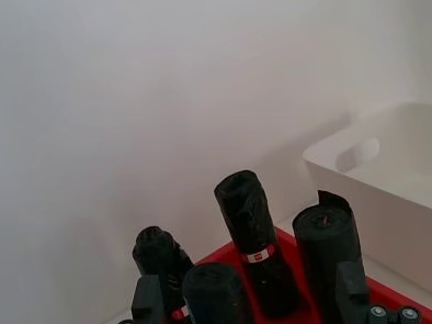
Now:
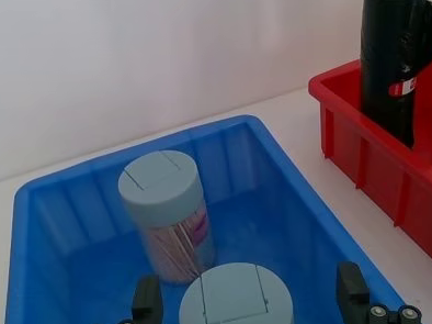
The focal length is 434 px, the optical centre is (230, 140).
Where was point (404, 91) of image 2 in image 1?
[186, 314]
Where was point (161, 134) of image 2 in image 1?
out of view
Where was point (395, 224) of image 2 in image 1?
out of view
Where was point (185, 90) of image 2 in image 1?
[55, 322]
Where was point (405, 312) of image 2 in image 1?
on the gripper
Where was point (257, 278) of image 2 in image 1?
out of view
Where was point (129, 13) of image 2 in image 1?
out of view
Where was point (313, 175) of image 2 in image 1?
out of view
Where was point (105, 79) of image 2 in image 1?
out of view
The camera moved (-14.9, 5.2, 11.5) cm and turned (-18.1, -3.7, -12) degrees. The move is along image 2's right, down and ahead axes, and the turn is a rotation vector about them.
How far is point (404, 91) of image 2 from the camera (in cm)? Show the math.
Match in image 1: (186, 314)
Lens distortion: small
With the camera's turn undone = (186, 314) rotated by (18.1, 3.7, 12) degrees = (197, 160)
Disparity in x = 197 - 404 = -207 px
Pixels from centre = 197 - 230 = -33 px
Depth = (focal length × move right - pixels from centre × move ahead) / disparity = (434 × (-14.9) - (-33) × 11.5) / (-207) = (-6466.6 - (-379.5)) / (-207) = -6087.1 / (-207) = 29.4 cm
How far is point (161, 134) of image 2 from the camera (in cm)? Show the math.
Match in image 1: out of view, so can't triangulate
Depth by eye ≈ 44.3 cm
